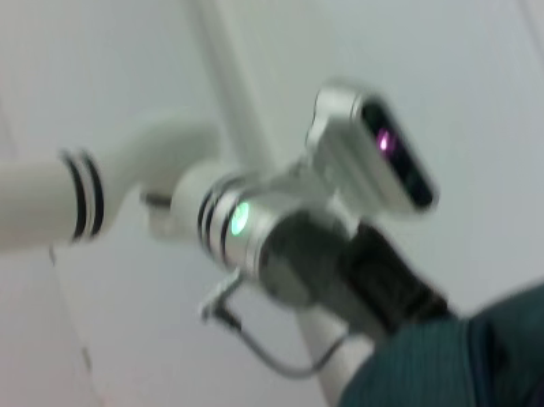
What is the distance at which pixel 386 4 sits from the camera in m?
0.938

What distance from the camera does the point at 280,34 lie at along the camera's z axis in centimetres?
122.6

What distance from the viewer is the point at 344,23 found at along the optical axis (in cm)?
103.6

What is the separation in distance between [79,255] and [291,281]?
1110mm

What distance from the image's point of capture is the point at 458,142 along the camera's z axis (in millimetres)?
895

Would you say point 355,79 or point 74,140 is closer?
point 355,79

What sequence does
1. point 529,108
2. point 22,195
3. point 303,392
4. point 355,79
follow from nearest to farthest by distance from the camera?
point 22,195 → point 529,108 → point 355,79 → point 303,392

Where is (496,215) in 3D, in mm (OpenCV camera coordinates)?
(240, 13, 875)

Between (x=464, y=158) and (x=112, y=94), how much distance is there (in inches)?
31.39

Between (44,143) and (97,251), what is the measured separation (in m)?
0.215

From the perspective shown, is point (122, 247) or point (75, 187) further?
point (122, 247)

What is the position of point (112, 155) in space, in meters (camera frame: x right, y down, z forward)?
(-0.102, -0.031, 0.530)

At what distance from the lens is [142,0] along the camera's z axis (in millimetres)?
1515

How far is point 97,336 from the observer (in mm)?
1472

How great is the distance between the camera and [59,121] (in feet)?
4.898

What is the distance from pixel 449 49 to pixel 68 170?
48.1cm

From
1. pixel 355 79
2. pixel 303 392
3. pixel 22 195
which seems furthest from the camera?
pixel 303 392

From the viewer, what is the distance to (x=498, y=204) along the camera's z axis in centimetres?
86.6

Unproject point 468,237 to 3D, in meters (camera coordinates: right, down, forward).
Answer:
(0.223, 0.039, 0.935)

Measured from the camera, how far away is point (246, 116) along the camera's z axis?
4.818ft

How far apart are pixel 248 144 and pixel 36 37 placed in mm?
432

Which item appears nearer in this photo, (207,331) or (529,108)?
(529,108)

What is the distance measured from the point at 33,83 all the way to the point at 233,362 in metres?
0.616
